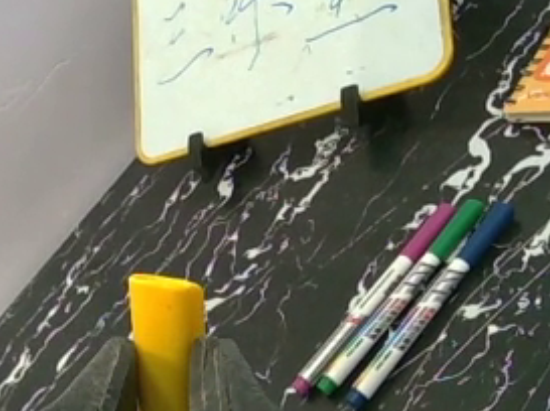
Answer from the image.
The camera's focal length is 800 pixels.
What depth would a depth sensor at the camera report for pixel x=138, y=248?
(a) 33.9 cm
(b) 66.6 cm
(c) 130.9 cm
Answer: (b)
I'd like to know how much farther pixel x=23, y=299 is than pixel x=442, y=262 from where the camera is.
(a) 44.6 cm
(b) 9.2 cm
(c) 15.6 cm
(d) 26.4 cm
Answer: (d)
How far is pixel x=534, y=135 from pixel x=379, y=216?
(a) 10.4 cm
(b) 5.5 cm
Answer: (a)
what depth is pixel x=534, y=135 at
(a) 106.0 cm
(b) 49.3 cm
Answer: (b)
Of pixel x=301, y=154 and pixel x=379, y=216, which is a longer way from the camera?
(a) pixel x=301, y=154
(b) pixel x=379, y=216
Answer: (a)
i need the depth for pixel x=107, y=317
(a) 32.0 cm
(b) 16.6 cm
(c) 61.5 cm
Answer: (c)
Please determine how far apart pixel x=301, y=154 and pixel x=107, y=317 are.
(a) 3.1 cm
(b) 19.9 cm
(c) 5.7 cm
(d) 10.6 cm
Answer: (b)
